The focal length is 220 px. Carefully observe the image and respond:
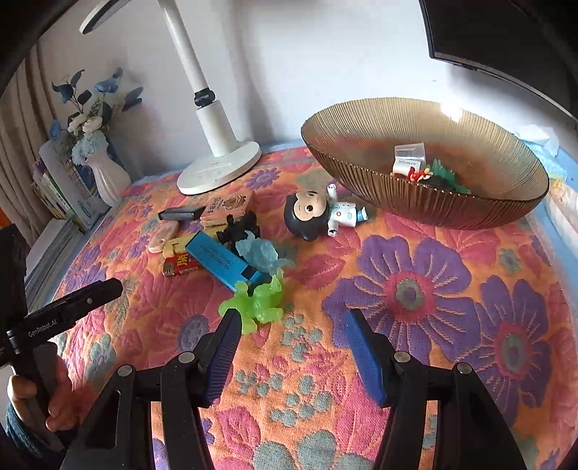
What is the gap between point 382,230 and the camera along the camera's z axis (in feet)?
0.583

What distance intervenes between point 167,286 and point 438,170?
295 millimetres

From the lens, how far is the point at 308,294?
0.156 m

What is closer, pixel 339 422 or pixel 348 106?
pixel 339 422

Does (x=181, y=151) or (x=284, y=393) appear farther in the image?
(x=181, y=151)

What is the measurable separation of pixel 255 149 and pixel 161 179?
0.786 ft

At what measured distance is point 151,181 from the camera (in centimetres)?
42.2

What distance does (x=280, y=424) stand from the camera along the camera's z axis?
0.100 m

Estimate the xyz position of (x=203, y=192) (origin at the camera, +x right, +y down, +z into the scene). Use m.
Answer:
(-0.132, -0.096, 0.305)

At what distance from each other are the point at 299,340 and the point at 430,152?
0.301 meters

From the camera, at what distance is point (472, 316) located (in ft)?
0.356

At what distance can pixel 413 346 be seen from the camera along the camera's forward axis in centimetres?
11.2

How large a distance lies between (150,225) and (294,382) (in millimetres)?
305

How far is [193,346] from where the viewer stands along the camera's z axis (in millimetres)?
146

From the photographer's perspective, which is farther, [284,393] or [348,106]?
[348,106]

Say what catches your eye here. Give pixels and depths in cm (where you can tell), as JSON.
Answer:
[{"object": "pale blue toy", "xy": [262, 253], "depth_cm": 16.5}, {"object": "blue box", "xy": [220, 259], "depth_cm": 17.6}, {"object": "ribbed amber glass bowl", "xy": [470, 203]}, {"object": "tissue pack", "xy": [538, 136]}, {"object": "clear cup", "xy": [408, 152]}, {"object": "green toy", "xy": [258, 304], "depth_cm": 14.4}]

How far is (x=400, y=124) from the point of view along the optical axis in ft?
0.844

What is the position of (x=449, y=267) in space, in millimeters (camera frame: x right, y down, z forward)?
(120, 9, 138)
